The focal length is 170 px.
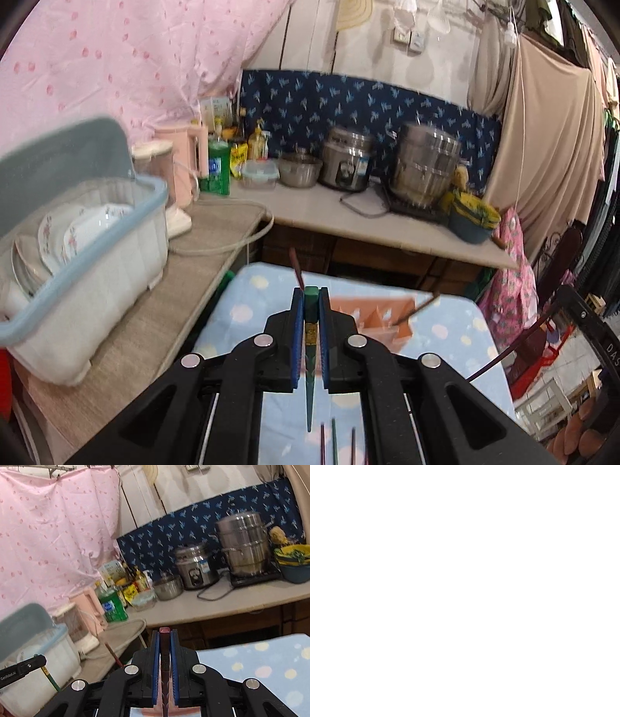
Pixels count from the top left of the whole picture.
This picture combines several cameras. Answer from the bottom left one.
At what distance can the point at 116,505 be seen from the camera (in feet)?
4.30

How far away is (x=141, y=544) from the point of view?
4.451 ft

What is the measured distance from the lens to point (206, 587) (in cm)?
100.1

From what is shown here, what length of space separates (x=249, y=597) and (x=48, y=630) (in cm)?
92.8

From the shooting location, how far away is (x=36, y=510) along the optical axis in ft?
2.48

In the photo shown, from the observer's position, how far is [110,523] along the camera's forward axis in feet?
4.21

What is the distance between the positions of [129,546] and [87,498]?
0.54m

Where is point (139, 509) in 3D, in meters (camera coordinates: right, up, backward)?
(-0.136, 0.685, -1.342)

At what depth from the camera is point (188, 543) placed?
47.52 inches

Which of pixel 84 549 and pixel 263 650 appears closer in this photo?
pixel 263 650

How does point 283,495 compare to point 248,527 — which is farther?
point 283,495

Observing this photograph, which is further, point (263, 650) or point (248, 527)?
point (248, 527)

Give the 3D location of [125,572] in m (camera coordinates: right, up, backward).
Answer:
(-0.230, 0.146, -1.317)

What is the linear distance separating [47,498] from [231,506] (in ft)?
3.99

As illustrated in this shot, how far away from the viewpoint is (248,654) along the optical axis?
44.3cm

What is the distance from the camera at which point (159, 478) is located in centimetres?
117.8

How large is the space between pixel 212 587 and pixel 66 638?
81.0cm
